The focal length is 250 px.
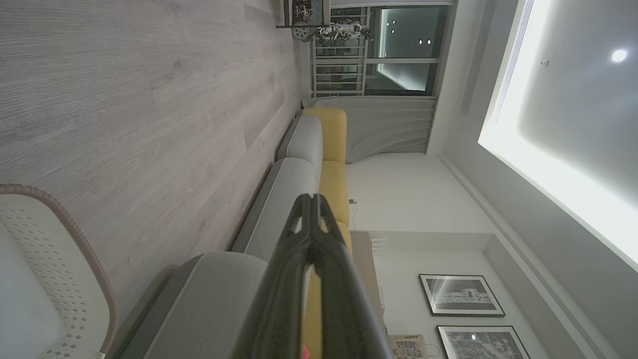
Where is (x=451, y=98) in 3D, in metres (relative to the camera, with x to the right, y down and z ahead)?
(1.990, -1.082, 3.575)

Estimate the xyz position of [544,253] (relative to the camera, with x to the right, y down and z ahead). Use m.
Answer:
(2.120, 0.768, 2.166)

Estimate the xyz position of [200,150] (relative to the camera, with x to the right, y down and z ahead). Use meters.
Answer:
(-0.438, -0.079, 0.915)

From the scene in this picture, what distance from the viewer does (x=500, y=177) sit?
278.3 cm

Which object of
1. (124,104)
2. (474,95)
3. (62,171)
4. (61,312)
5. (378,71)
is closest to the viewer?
(61,312)

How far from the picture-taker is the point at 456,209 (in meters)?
2.788

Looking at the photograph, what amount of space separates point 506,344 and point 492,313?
0.810 feet

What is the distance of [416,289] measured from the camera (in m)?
2.186

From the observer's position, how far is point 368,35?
3.037 meters

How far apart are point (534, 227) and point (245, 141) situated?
278.6 centimetres

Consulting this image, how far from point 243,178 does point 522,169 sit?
2851 mm

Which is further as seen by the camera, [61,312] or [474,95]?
[474,95]

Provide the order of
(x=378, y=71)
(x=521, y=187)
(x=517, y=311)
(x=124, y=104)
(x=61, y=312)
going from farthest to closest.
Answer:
(x=378, y=71) → (x=521, y=187) → (x=517, y=311) → (x=124, y=104) → (x=61, y=312)

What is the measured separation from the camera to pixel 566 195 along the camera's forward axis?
206.7 centimetres

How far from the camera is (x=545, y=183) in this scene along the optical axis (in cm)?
229.4

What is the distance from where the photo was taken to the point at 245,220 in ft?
4.171

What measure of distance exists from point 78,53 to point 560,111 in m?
3.308

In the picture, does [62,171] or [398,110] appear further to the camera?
[398,110]

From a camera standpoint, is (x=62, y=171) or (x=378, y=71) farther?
(x=378, y=71)

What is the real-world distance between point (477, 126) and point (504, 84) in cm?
62.5

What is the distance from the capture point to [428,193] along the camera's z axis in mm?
3062

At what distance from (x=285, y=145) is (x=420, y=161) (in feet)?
8.494

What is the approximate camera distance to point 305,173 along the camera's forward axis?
1733mm
